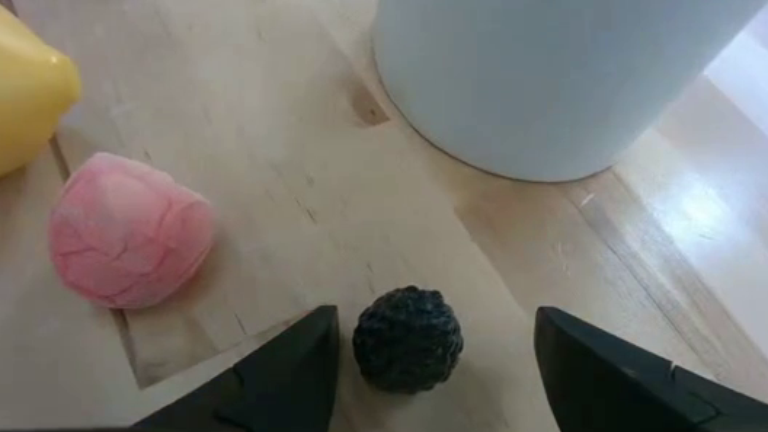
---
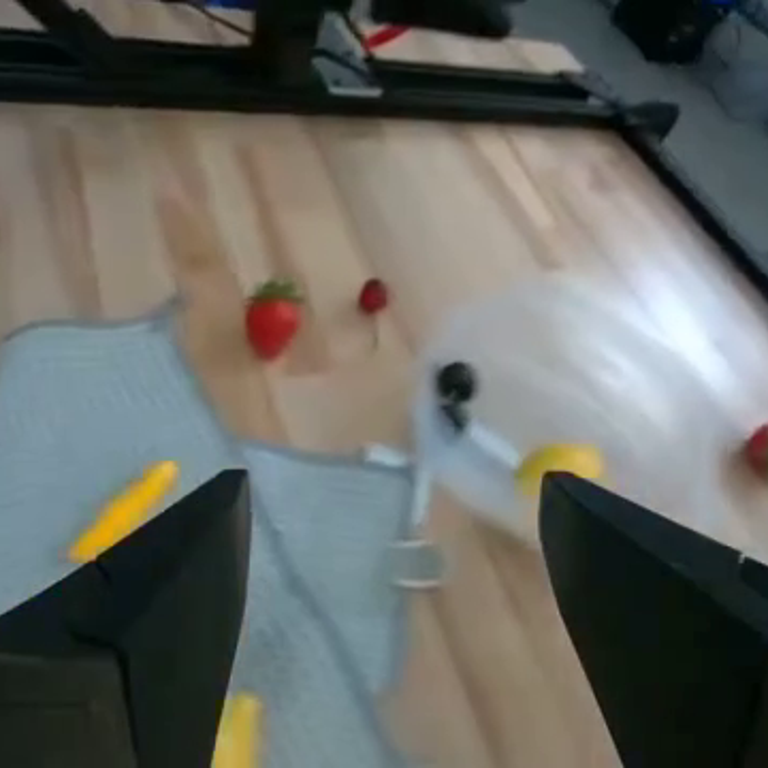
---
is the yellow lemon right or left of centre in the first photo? Left
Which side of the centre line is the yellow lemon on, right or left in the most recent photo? Right
